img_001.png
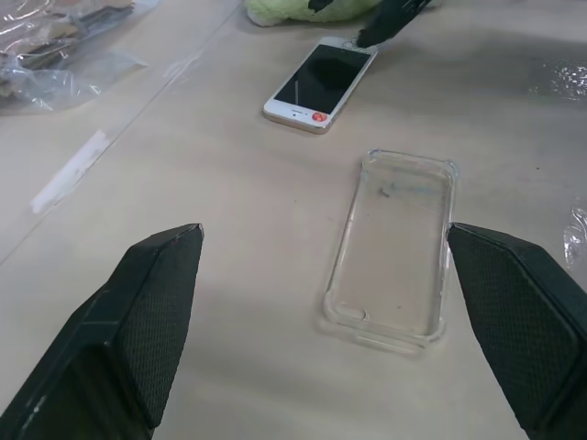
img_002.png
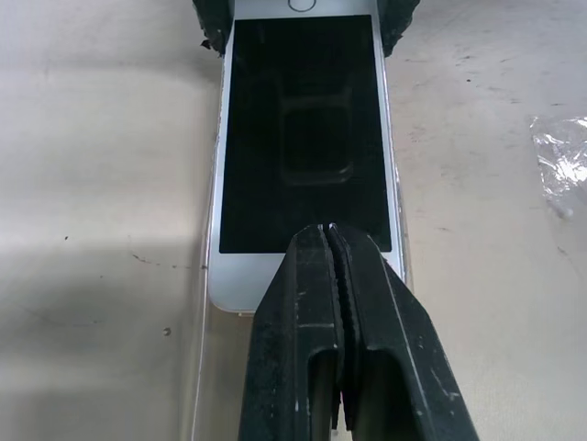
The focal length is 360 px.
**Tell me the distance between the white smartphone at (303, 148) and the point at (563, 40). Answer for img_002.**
4.6 in.

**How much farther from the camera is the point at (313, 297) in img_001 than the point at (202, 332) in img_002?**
3.8 in.

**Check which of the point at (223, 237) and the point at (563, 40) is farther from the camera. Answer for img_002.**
The point at (563, 40).

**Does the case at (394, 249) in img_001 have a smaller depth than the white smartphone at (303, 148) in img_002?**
No.

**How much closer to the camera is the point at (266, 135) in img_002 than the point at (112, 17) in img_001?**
7.5 in.

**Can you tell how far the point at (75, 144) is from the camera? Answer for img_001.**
10.8 in.

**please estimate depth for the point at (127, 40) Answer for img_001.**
13.9 in.

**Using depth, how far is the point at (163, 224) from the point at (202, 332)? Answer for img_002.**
1.4 in.

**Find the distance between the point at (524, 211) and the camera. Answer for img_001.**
8.5 in.

